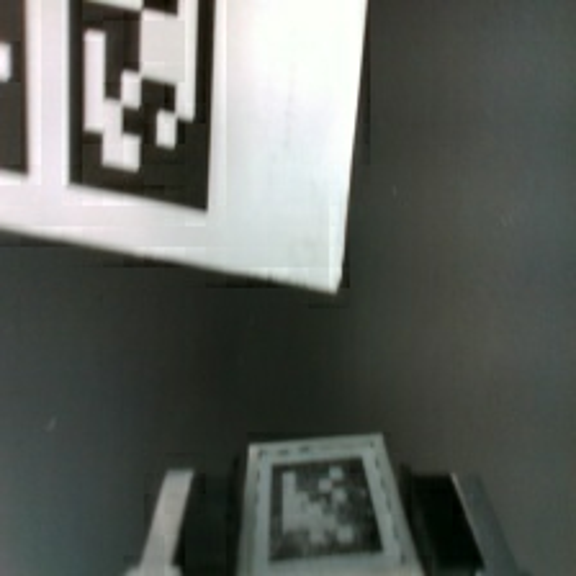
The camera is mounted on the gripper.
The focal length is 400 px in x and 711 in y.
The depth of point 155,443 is 0.16 meters.
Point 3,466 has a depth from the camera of 0.15 meters.
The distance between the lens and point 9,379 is 0.15 meters.
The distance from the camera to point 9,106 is 0.14 meters.
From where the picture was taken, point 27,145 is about 0.14 meters away.
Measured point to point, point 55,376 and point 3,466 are 0.03 meters apart.
